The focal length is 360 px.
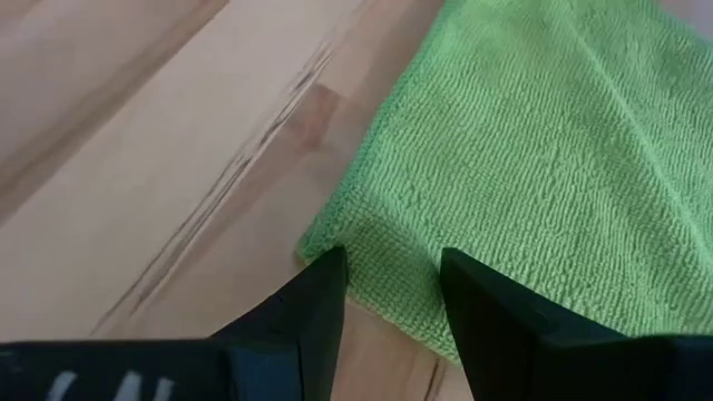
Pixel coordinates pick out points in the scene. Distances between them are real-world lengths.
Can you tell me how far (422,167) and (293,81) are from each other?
0.052 metres

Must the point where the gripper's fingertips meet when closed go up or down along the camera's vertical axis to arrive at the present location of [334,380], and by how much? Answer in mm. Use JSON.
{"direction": "down", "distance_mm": 29}

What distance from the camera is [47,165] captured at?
9.6cm

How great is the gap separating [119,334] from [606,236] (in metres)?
0.152

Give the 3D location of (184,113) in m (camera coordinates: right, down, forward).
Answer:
(-0.053, -0.027, 0.110)

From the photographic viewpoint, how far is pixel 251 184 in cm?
10.8

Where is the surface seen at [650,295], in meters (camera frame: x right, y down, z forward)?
(0.100, 0.032, 0.122)

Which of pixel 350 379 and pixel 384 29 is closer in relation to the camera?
pixel 350 379

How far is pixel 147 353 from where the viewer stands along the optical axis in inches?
1.37

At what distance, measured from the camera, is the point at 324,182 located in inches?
4.47

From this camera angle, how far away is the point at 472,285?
0.081 m

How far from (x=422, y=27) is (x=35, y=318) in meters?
0.154

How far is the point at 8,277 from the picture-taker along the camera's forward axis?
3.40 inches

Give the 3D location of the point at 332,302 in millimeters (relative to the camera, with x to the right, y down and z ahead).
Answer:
(-6, 23, 82)

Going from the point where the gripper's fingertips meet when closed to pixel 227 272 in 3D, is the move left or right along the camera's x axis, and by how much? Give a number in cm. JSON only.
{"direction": "left", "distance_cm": 4.6}

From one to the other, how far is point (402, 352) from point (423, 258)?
28 millimetres

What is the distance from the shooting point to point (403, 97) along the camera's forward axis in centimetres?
12.8

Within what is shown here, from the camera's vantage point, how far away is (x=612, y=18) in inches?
6.44

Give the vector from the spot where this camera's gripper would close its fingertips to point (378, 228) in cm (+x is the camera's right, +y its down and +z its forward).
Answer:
(-0.4, -1.0, 0.1)

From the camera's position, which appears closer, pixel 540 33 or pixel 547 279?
pixel 547 279

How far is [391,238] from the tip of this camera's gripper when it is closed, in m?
0.007

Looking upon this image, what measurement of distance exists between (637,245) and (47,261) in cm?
18.1

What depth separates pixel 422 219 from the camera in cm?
11.5

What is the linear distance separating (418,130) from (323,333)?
78mm

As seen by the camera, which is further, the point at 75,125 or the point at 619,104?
the point at 619,104
